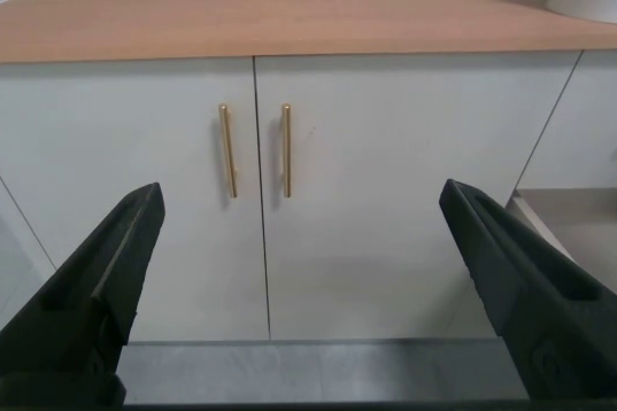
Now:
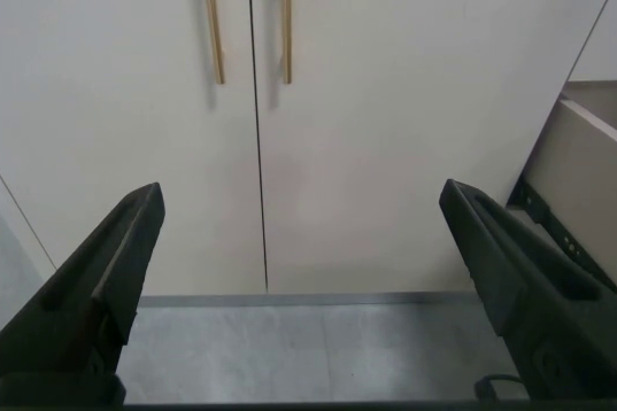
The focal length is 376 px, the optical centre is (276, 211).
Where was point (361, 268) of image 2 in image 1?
[351, 319]
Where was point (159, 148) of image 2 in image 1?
[180, 235]
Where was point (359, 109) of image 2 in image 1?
[346, 208]
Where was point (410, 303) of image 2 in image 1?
[398, 343]
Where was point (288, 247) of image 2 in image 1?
[288, 304]
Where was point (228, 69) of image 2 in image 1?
[239, 182]
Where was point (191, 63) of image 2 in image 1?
[209, 179]
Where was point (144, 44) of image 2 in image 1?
[171, 166]
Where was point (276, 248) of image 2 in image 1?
[277, 305]
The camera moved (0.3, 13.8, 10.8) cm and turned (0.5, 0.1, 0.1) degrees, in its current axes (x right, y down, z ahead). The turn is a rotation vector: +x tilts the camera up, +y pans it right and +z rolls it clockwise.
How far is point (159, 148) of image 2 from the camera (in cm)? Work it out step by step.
In image 1: (180, 235)
Lens distortion: small
With the camera's turn undone = (180, 235) rotated by (-0.5, -0.1, -0.1) degrees = (179, 238)
Disparity in y = 238 − 148 = 90 px
Pixels from centre = 238 − 211 = 27 px
Depth = (focal length × move down − pixels from centre × move ahead) ÷ disparity = (376 × 13.8 − 27 × 10.8) ÷ 90 = (5188.8 − 291.6) ÷ 90 = 4897.2 ÷ 90 = 54.4 cm
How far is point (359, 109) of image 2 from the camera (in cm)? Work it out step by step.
In image 1: (346, 208)
Lens distortion: small
With the camera's turn undone = (346, 208) rotated by (-0.5, -0.1, -0.1) degrees = (345, 211)
Disparity in y = 211 − 109 = 102 px
Pixels from centre = 211 − 211 = 0 px
Depth = (focal length × move down − pixels from centre × move ahead) ÷ disparity = (376 × 13.8 − 0 × 10.8) ÷ 102 = (5188.8 − 0) ÷ 102 = 5188.8 ÷ 102 = 50.9 cm
